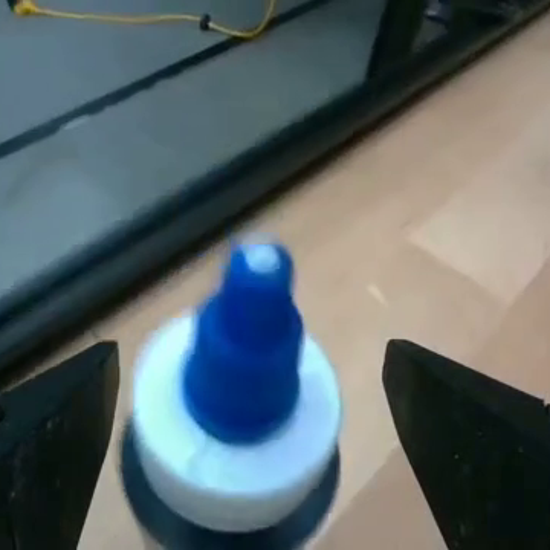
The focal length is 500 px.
[INFO] the blue bottle at <242, 388> distance (gripper tips) (mm): 57
